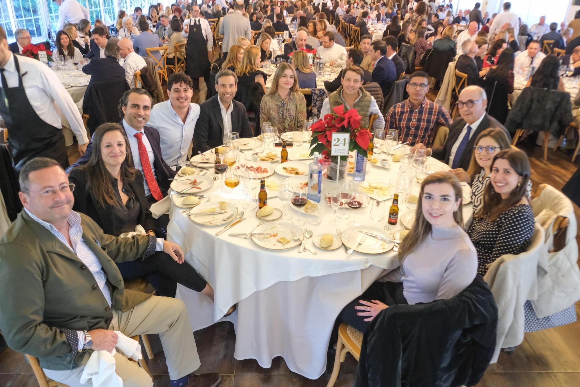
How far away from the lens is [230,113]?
137 inches

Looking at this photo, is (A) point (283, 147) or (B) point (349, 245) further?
(A) point (283, 147)

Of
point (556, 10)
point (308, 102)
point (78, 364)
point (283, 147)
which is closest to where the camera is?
point (78, 364)

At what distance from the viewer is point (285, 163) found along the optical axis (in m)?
2.70

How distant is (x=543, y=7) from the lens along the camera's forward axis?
11.7 meters

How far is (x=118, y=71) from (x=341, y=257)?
4003 mm

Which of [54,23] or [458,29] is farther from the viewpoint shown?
[458,29]

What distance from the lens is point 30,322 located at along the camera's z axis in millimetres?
1448

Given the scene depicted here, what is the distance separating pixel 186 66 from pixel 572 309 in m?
7.53

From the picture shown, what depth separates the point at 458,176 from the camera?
8.45 feet

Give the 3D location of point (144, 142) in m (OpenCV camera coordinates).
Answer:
(-1.01, -0.36, 2.79)

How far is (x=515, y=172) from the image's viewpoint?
1.93m

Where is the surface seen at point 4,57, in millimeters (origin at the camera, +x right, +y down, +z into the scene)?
(-2072, -984, 2928)

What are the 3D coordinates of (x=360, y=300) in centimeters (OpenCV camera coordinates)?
(33, 50, 189)

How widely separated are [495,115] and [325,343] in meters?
4.53

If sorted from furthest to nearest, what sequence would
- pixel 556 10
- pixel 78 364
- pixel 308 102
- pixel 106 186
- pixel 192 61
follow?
pixel 556 10 > pixel 192 61 > pixel 308 102 > pixel 106 186 > pixel 78 364

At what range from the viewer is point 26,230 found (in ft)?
5.04

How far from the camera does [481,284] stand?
1.47m

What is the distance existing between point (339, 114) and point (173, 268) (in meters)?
1.24

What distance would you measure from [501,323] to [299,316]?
3.17ft

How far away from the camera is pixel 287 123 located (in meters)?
3.82

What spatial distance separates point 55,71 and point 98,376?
5.17 m

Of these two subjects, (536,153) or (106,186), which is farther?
(536,153)
